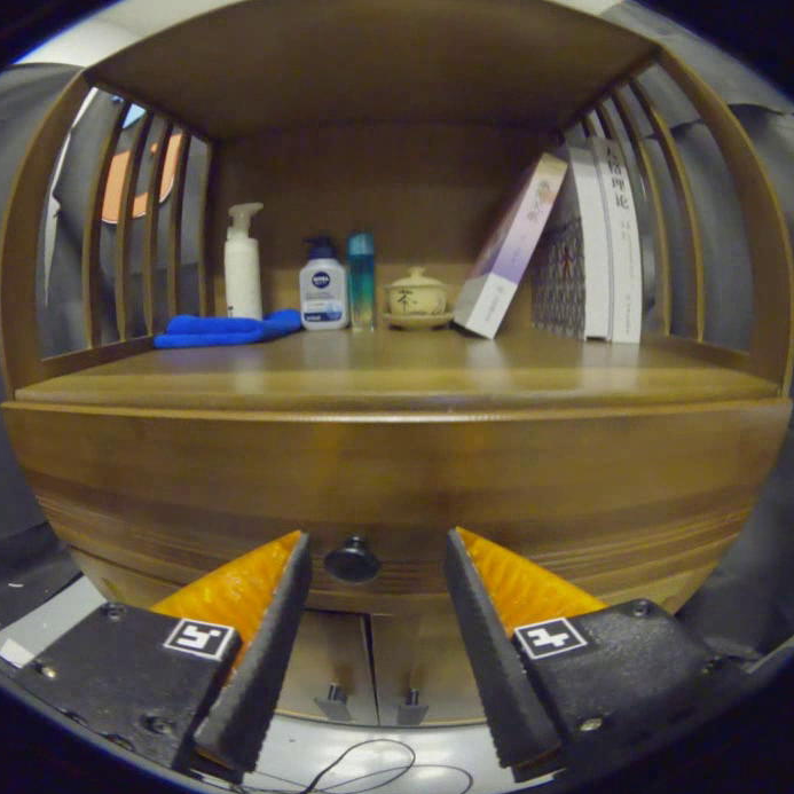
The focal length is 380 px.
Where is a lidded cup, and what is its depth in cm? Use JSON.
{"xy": [417, 296], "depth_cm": 40.5}
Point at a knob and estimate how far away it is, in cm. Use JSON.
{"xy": [353, 560], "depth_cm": 14.9}
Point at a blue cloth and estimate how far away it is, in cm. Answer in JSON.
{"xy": [226, 330], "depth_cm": 35.9}
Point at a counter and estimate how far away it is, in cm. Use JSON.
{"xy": [397, 379], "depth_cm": 18.3}
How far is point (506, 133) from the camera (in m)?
0.382
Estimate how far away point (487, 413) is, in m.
0.150
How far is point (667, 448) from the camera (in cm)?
14.2
